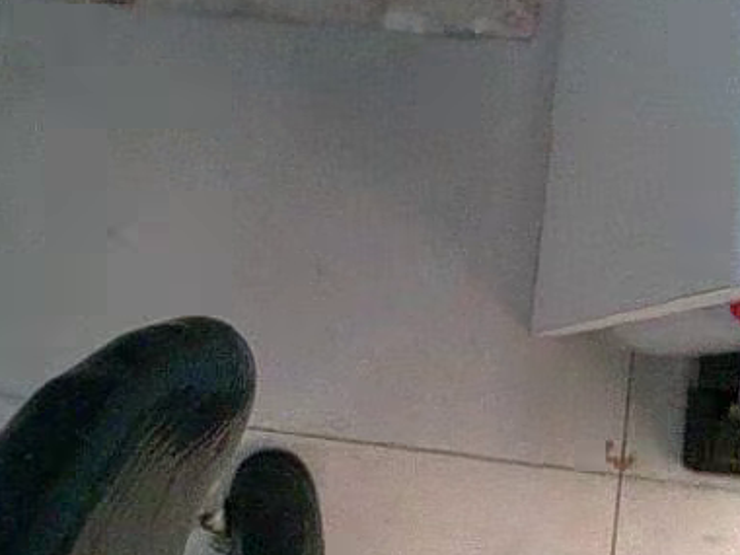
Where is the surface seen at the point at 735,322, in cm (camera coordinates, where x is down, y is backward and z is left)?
(2.5, -42.6, -20.3)

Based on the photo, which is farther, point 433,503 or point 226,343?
point 433,503

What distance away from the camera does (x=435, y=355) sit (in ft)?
2.218

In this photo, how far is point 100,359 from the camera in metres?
0.081

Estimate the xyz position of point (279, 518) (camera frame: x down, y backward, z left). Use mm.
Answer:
(184, -606, 68)

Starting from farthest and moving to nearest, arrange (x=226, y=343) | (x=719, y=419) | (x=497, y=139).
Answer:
(x=497, y=139) > (x=719, y=419) > (x=226, y=343)

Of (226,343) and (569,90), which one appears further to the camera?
(569,90)

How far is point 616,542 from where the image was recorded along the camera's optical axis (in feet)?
2.160

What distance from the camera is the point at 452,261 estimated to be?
68.3 cm

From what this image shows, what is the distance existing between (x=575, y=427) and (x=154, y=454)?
63.4 centimetres

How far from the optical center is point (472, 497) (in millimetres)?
663

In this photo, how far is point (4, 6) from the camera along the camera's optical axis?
0.721m

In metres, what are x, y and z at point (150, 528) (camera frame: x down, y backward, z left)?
(0.024, -0.076, 0.021)

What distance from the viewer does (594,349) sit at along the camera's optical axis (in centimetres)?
67.5

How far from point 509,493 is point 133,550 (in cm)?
62.8

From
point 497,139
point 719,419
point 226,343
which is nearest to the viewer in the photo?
point 226,343

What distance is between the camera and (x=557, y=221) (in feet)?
1.949

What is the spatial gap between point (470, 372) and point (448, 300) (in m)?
0.064

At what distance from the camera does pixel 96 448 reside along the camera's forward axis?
0.225ft

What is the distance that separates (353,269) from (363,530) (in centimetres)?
22.0

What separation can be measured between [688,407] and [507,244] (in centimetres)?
20.7

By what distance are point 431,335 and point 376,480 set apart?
5.11 inches
